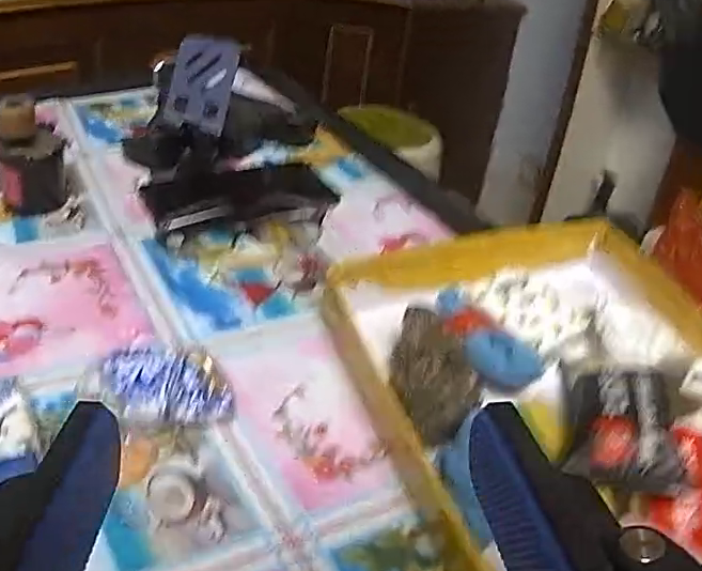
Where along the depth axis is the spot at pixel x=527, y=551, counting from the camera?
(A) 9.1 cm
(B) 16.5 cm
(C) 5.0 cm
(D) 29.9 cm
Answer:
(A) 9.1 cm
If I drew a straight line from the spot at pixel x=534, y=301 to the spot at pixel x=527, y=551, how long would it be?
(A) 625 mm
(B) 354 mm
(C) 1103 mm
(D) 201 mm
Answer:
(B) 354 mm
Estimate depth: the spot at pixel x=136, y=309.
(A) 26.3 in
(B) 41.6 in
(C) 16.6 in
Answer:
(C) 16.6 in
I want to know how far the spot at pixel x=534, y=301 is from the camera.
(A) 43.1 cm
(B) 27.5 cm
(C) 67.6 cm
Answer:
(A) 43.1 cm
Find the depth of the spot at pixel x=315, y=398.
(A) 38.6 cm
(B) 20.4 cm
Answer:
(A) 38.6 cm
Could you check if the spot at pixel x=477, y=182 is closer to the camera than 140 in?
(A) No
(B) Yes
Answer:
(B) Yes
